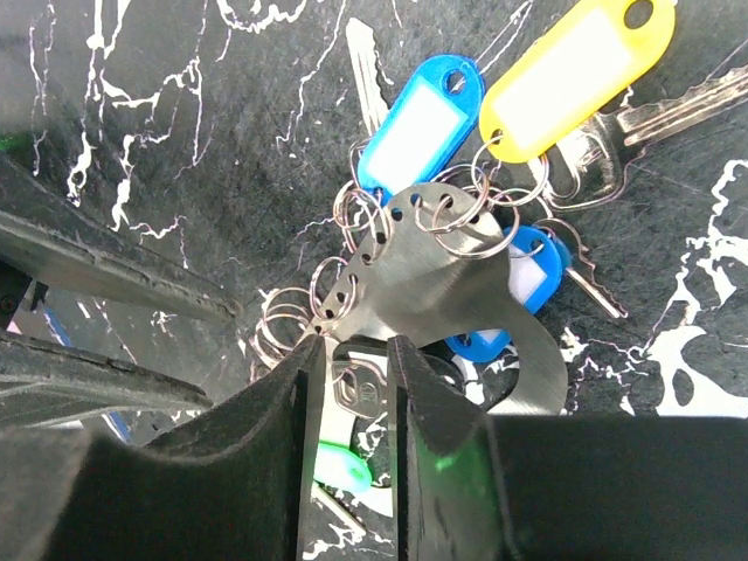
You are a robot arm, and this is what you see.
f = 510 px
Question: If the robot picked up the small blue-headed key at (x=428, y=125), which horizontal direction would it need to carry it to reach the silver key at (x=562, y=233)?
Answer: right

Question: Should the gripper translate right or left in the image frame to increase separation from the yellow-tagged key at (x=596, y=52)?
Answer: left

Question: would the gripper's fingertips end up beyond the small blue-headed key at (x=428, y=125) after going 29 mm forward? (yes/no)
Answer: no

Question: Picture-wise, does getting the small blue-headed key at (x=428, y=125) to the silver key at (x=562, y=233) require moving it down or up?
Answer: down

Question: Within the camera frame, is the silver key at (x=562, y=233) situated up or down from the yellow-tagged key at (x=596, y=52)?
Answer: down

